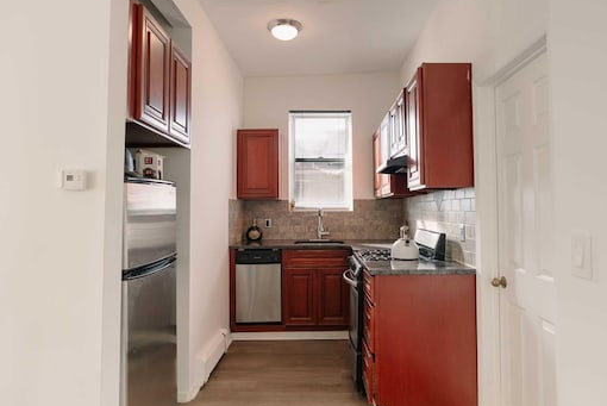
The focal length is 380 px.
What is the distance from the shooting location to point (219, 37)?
364 cm

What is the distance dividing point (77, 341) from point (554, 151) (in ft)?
6.19

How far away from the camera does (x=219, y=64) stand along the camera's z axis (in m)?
3.68

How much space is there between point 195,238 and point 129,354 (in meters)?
1.12

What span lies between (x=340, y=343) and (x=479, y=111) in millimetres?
2782

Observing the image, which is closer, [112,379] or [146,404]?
[112,379]

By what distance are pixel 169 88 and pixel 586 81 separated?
2152 mm

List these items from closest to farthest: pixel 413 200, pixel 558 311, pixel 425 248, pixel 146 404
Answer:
pixel 558 311 → pixel 146 404 → pixel 425 248 → pixel 413 200

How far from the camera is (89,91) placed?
158 centimetres

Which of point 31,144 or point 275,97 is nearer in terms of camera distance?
point 31,144

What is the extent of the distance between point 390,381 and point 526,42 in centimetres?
197

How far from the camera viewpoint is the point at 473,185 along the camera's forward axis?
2244 mm

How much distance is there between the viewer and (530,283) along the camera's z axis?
1.79m

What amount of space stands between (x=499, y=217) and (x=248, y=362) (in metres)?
2.54

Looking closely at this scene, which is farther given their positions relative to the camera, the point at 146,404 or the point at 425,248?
the point at 425,248

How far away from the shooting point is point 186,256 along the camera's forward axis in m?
2.87

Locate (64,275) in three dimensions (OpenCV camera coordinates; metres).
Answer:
(-0.95, 0.29, 1.58)

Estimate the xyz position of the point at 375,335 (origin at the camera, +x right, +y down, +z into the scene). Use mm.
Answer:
(445, 807, 2320)

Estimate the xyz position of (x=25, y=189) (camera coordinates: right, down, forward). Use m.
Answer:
(-1.11, -0.06, 1.58)

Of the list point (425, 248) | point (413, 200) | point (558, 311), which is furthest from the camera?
point (413, 200)

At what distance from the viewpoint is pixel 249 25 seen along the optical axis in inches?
134

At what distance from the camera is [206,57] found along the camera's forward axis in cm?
327

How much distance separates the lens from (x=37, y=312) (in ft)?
5.18
